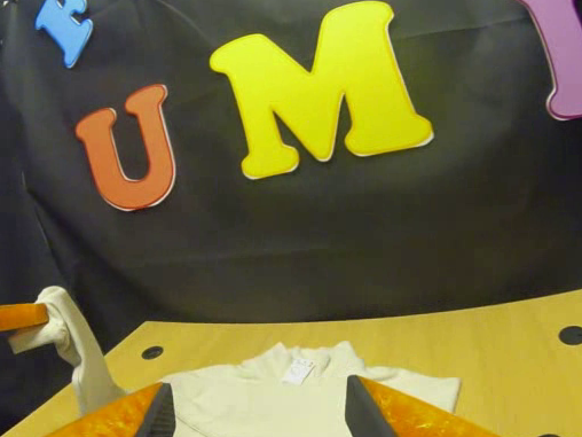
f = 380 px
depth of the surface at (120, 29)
0.718 m
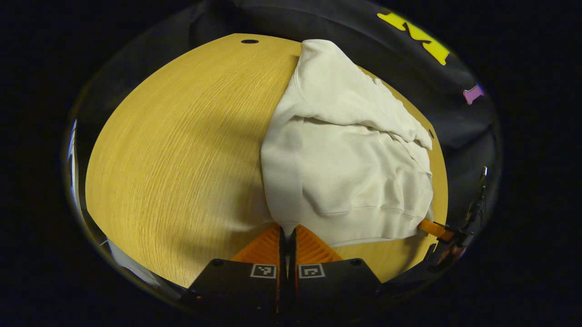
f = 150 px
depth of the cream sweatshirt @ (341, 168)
0.187 m
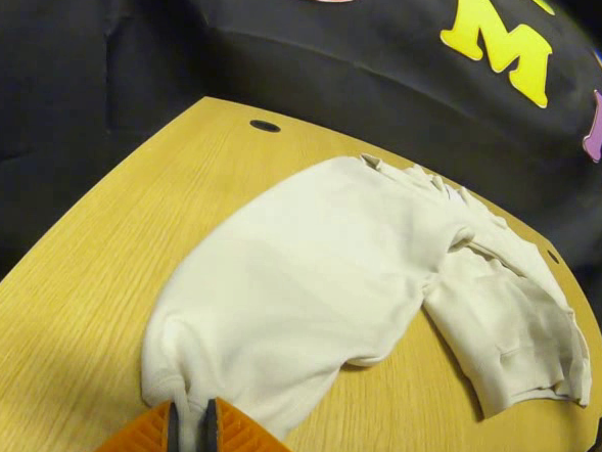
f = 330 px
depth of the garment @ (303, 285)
0.209 m
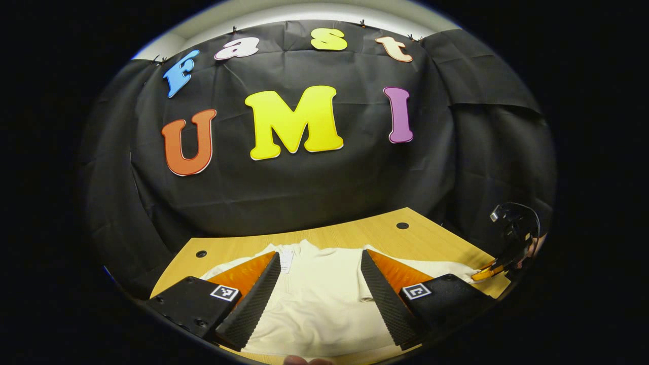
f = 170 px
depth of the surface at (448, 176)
0.713 m
